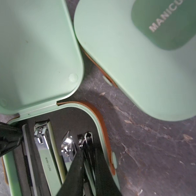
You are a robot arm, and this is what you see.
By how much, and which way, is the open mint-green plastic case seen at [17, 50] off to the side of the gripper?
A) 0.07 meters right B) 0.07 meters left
B) 0.07 meters left
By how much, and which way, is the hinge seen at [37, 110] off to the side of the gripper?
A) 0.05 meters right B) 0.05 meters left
B) 0.05 meters left
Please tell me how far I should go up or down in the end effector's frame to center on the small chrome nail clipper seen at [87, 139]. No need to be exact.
0.01 meters up
